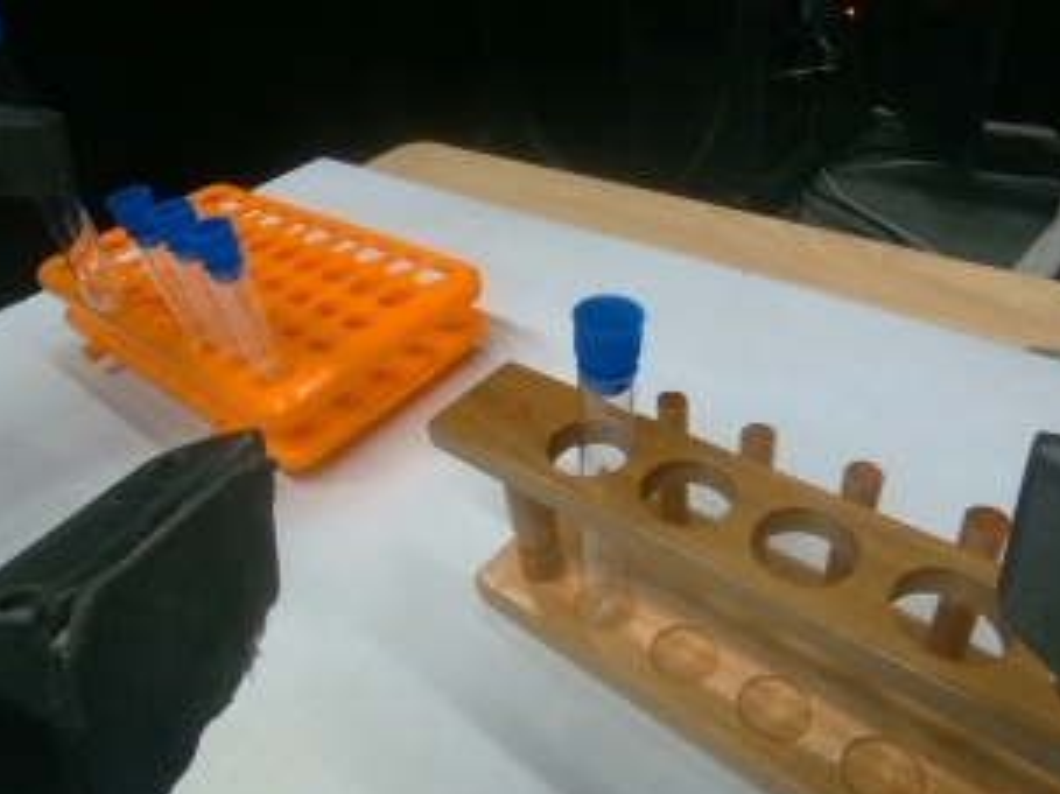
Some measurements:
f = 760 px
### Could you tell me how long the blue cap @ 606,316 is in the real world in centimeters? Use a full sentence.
The longest side of the blue cap @ 606,316 is approximately 2.2 centimetres.

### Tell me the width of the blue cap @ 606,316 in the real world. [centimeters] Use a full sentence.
From the image, the width of the blue cap @ 606,316 is estimated at 1.4 centimetres.

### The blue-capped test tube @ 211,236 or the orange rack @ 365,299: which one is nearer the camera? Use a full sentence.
Of the orange rack @ 365,299 and the blue-capped test tube @ 211,236, the one nearer the lens is the blue-capped test tube.

